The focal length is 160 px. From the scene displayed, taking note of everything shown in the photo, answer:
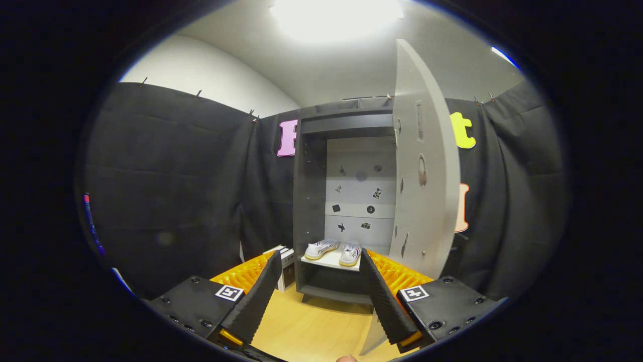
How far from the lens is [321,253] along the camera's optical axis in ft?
1.88

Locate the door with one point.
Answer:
[425, 165]

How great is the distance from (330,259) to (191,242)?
0.79 metres

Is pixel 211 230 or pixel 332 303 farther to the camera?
pixel 211 230

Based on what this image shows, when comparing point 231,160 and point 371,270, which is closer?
point 371,270

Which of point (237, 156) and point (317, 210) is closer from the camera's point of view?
point (317, 210)

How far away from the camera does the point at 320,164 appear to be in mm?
776

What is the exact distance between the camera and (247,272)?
3.86 inches

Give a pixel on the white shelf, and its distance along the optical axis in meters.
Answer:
(329, 261), 0.555 meters

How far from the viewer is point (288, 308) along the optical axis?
20.88 inches

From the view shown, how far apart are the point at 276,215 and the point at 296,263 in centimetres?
51.8

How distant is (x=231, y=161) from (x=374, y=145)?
0.91m

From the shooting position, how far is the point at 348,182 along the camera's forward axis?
80.4 cm

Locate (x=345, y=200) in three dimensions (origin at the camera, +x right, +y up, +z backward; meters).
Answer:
(0.096, -0.071, -0.798)

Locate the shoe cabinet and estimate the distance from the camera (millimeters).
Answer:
(347,201), 794 millimeters

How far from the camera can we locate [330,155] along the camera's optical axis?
0.85 metres

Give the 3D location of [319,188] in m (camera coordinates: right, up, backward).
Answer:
(-0.030, -0.006, -0.756)

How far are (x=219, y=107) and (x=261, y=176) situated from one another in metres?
0.66

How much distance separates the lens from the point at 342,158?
2.711 feet

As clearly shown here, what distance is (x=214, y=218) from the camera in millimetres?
844
